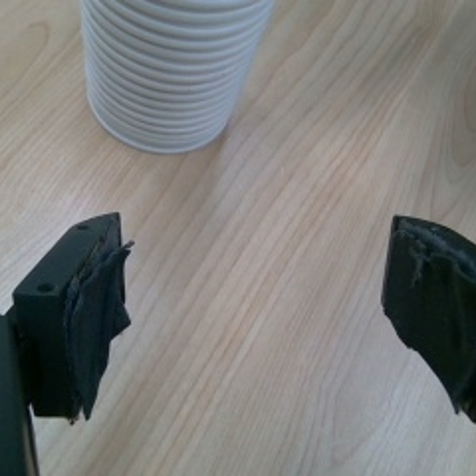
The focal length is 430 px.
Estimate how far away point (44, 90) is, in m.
0.203
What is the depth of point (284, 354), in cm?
17.8
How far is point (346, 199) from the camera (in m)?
0.214
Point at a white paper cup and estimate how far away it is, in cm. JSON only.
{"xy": [169, 48], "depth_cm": 14.6}
